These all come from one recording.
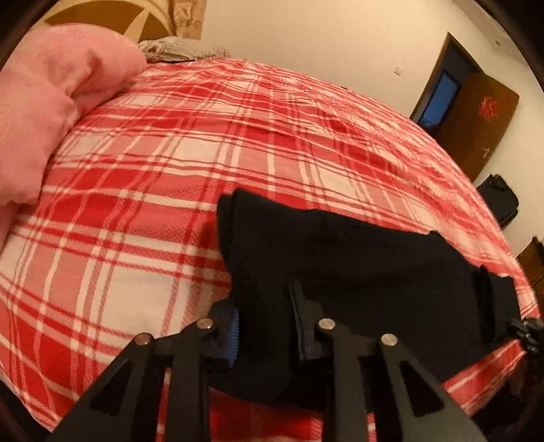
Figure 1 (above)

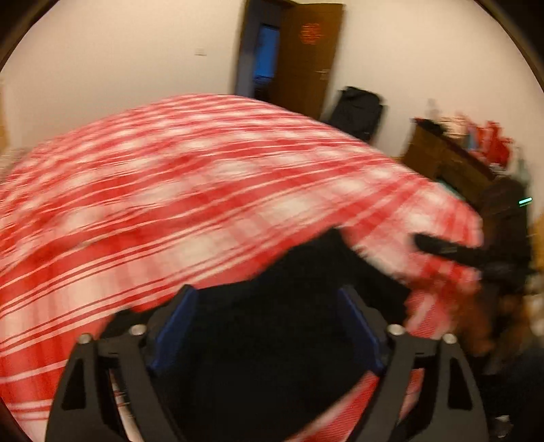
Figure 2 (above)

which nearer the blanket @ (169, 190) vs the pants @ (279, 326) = pants
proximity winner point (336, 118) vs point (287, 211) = point (287, 211)
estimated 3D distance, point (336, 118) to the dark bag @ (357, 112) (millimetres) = 263
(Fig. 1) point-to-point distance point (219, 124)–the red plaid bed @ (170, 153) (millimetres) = 95
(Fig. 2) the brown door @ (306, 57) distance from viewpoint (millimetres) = 1922
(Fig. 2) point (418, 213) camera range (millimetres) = 338
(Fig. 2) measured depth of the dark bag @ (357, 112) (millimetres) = 1843
